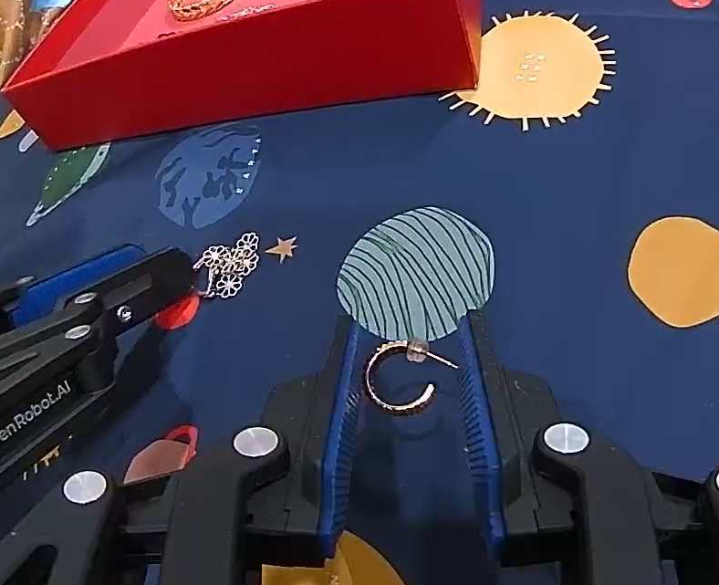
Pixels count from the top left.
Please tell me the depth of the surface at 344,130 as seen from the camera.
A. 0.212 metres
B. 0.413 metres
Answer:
A.
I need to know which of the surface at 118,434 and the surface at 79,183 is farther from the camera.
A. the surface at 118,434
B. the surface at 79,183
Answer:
B.
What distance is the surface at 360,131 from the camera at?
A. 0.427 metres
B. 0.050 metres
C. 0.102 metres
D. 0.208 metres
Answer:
D.
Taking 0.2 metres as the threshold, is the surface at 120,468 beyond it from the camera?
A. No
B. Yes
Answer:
A.
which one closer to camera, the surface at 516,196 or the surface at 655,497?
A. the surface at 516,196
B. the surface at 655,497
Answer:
B.
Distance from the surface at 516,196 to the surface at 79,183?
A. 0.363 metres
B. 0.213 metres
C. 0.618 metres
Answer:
B.
